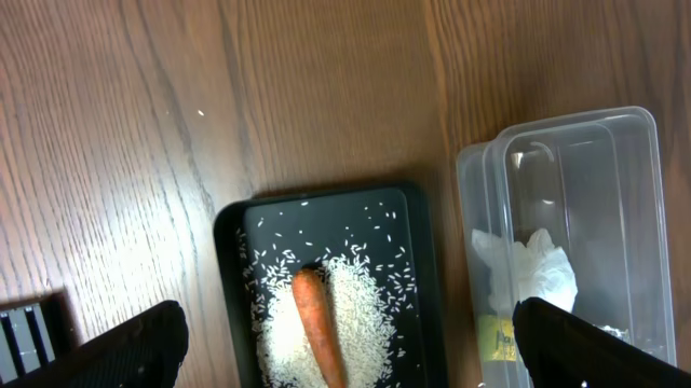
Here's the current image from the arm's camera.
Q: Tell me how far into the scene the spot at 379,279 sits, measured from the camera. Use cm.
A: 35.1
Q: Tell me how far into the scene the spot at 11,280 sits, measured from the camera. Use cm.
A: 31.5
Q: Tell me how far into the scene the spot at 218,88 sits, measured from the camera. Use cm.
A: 32.0
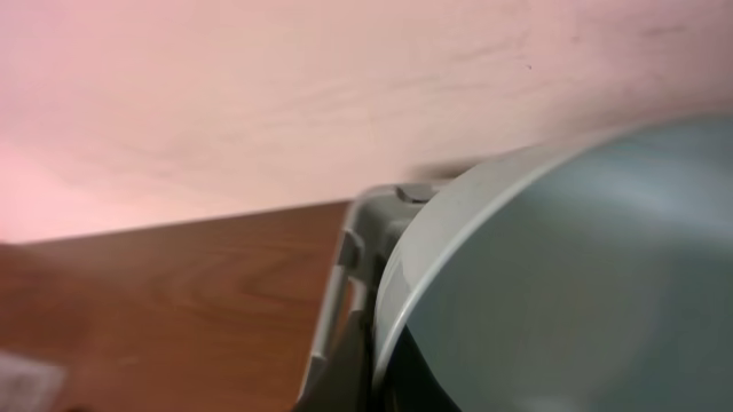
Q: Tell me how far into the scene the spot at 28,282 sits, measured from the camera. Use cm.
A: 78.8
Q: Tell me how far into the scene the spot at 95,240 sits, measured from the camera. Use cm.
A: 73.3
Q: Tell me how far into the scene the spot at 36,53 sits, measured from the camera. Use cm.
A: 32.5
